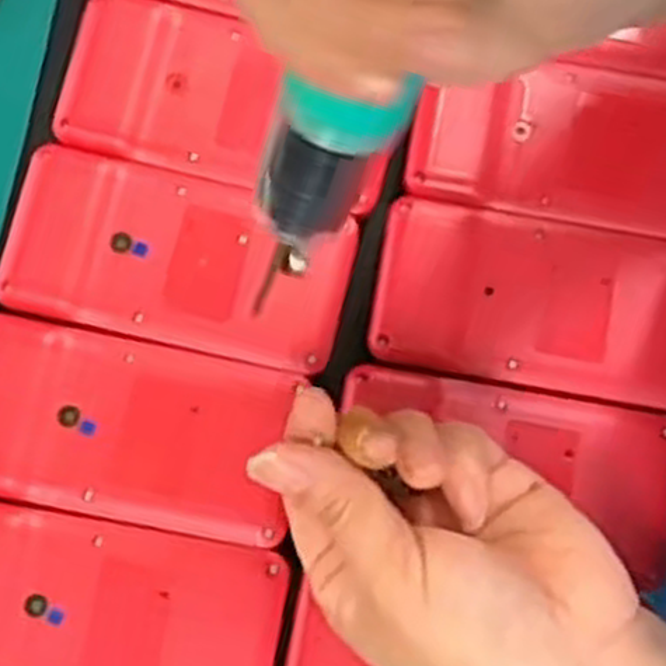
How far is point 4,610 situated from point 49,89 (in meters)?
0.22

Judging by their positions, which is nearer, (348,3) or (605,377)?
(348,3)

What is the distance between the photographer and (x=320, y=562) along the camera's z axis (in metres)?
0.32

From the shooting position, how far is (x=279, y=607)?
0.36 metres

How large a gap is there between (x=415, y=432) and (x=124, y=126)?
167 millimetres

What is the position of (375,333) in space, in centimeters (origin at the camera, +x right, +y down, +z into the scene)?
(1.5, 0.0, 38.1)

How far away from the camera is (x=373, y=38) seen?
0.654 feet

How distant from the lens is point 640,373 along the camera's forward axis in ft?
1.26

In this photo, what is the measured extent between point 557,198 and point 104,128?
0.17 meters

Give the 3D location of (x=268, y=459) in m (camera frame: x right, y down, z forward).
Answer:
(-0.018, 0.036, 0.304)

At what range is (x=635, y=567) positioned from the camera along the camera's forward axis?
1.203 feet

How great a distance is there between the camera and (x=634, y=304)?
15.20 inches

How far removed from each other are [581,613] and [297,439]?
92 mm

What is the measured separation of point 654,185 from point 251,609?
0.21 metres

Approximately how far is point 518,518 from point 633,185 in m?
0.15

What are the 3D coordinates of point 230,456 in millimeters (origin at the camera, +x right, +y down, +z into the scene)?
(-35, 43, 371)

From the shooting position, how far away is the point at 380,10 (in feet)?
0.64

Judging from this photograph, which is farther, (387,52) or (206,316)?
(206,316)

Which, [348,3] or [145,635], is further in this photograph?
[145,635]

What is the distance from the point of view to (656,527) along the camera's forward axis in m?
0.37

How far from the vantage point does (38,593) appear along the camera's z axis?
36.3 centimetres
